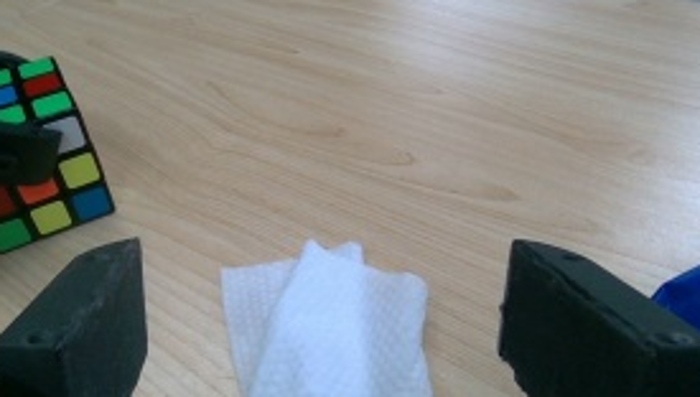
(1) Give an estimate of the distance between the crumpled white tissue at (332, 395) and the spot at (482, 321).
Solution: 0.065 metres
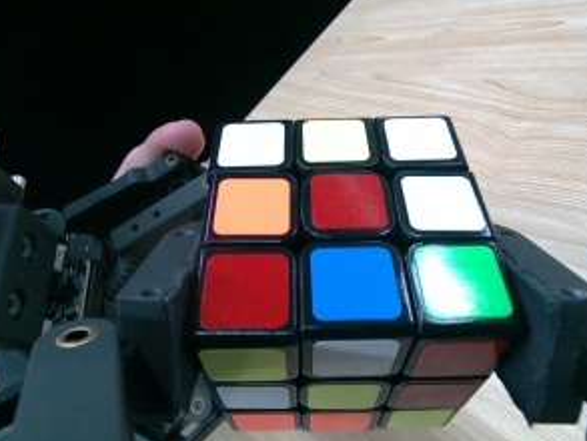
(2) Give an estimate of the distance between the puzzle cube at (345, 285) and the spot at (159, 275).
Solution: 0.033 metres
